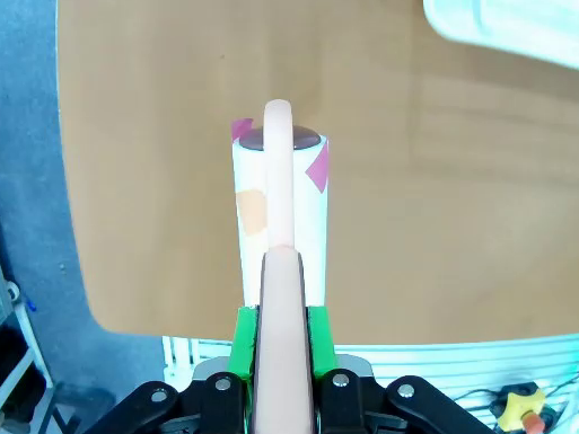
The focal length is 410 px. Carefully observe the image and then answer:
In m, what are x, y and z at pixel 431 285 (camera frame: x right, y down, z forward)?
(0.172, 0.082, 0.470)

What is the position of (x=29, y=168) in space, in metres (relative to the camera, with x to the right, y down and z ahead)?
(-0.987, -0.189, 1.336)

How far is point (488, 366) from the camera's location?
2.068 feet

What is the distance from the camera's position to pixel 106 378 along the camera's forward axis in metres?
1.682

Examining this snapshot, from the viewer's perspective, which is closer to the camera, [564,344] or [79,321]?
[564,344]

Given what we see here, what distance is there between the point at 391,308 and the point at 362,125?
8.77 inches

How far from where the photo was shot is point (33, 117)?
4.162ft

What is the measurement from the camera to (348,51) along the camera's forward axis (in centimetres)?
38.2

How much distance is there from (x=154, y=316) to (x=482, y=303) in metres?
0.420

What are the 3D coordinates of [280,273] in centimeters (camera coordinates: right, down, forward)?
(-0.3, 2.1, 15.1)

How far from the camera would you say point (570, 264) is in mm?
460

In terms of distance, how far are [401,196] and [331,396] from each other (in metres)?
0.352

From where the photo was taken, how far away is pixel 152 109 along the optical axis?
40.2 cm

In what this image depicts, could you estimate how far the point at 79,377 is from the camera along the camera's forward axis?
66.43 inches

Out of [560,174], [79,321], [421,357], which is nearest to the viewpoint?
[560,174]

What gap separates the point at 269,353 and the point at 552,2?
46.7cm

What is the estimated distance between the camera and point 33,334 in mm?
1601

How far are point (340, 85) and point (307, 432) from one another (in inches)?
13.90

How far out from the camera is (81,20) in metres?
0.369

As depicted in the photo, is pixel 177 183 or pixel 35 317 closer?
pixel 177 183

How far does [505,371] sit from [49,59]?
5.237 ft

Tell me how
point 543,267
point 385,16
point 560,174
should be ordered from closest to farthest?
point 385,16 < point 560,174 < point 543,267

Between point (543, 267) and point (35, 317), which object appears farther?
point (35, 317)
